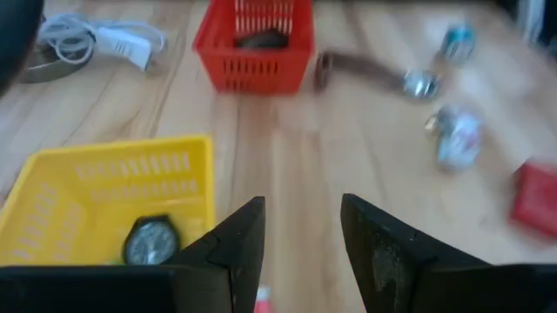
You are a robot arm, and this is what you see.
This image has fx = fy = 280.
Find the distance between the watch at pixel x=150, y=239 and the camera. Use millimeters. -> 181 mm
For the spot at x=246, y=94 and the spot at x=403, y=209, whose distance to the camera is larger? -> The spot at x=246, y=94
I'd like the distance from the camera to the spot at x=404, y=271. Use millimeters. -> 63 mm
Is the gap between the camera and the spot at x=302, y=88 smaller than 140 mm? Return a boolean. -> False
